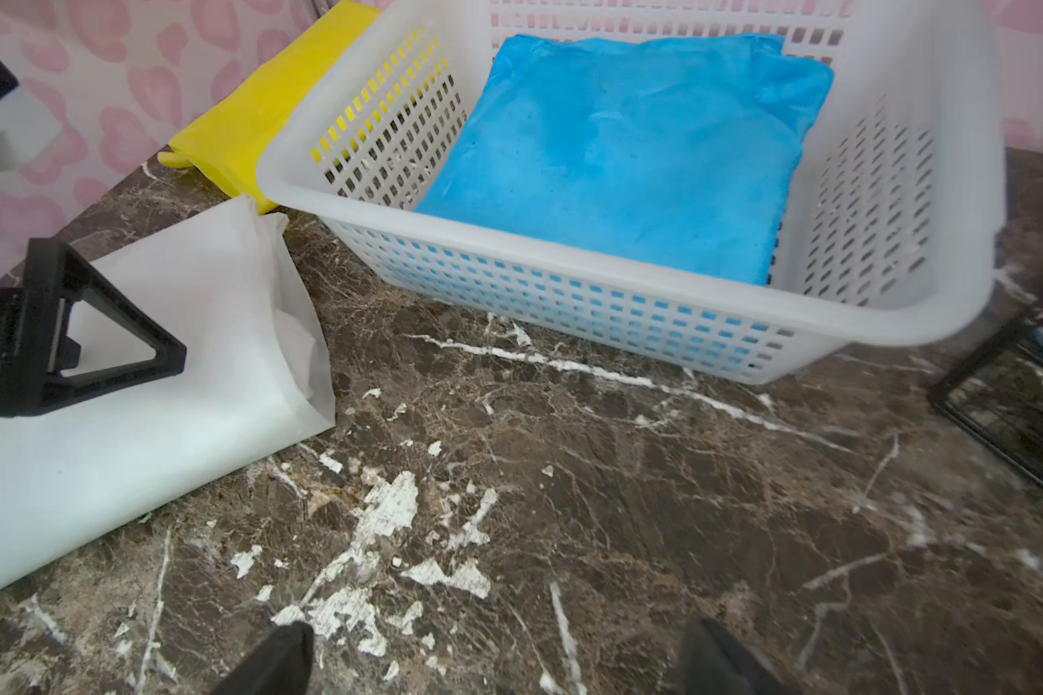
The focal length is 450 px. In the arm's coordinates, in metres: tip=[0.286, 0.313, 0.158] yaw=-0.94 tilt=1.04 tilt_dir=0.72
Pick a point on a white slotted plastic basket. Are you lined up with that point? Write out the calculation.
White slotted plastic basket: pixel (959, 202)
Going straight down, the gripper lands at: (533, 679)
Error right in the picture ≈ 0.185 m
Error up in the picture ≈ 0.150 m
Picture right, in the arm's axes = (cos(yaw), sin(yaw)) = (cos(-0.94), sin(-0.94)) = (0.590, -0.808)
Picture up, in the arm's axes = (-sin(yaw), cos(yaw)) = (0.808, 0.590)
Move = error right × picture right + error up × picture up = 0.185 × (0.590, -0.808) + 0.150 × (0.808, 0.590) = (0.230, -0.061) m
Target = tip + move = (0.286, 0.313) + (0.230, -0.061) = (0.516, 0.252) m
Distance to move = √(0.230² + (-0.061)²) = 0.238 m
Lined up (within 0.02 m)? 0.238 ≥ 0.02, so no
